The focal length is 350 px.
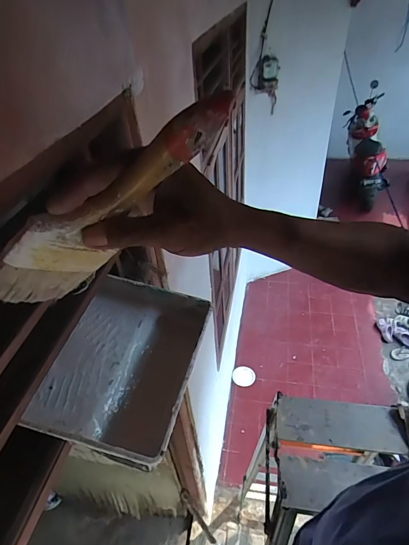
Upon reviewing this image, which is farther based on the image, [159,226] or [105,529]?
[105,529]

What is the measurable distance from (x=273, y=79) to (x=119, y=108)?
2.369 m

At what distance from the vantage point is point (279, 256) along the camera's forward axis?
1.018ft

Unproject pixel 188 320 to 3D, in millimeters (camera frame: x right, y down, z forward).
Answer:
(-29, 87, 630)

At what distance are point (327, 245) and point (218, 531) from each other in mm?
2282

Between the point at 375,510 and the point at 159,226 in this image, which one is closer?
the point at 159,226

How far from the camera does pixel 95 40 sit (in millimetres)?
472

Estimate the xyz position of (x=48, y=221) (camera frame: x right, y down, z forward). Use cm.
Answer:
(-9.2, -3.0, 20.8)

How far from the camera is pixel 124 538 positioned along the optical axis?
194.2 centimetres

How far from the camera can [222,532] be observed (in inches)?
78.03

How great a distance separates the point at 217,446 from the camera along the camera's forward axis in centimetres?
230.2

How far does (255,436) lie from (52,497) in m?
1.368

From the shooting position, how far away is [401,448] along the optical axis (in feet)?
2.359

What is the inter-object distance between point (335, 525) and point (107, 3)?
25.88 inches

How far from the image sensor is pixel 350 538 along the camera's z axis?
0.293 meters

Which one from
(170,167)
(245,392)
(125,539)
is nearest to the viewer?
(170,167)

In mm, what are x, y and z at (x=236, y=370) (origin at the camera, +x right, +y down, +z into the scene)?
(260, 803, 2803)

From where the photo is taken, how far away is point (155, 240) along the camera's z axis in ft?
0.752

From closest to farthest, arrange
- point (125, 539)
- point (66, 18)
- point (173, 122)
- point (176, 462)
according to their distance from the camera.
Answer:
point (173, 122) → point (66, 18) → point (176, 462) → point (125, 539)

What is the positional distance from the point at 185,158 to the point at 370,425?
791 mm

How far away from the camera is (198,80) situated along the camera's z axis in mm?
1045

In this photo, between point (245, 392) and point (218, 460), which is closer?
point (218, 460)

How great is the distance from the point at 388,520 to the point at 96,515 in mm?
2264
